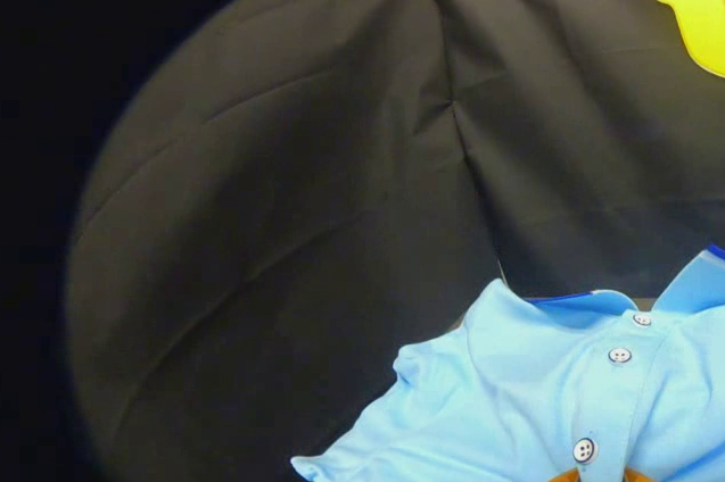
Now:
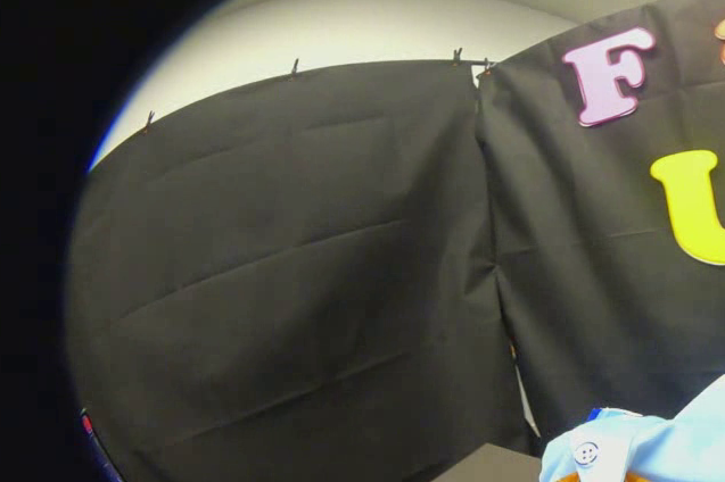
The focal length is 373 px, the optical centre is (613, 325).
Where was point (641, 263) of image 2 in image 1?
[646, 80]
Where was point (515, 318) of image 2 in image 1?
[480, 159]
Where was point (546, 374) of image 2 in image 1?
[524, 222]
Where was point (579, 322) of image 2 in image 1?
[568, 154]
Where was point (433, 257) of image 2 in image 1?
[373, 100]
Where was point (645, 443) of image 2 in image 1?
moved
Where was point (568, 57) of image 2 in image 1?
out of view
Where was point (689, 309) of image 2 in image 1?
[710, 130]
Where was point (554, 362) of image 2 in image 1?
[536, 210]
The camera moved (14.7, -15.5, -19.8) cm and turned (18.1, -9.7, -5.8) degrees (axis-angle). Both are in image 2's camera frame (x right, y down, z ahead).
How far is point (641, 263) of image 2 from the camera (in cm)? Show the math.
Match in image 1: (646, 80)
Lens distortion: too large to triangulate
Estimated depth: about 87.3 cm
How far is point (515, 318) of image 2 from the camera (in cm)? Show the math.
Match in image 1: (480, 159)
Lens distortion: too large to triangulate
Estimated depth: about 100.3 cm
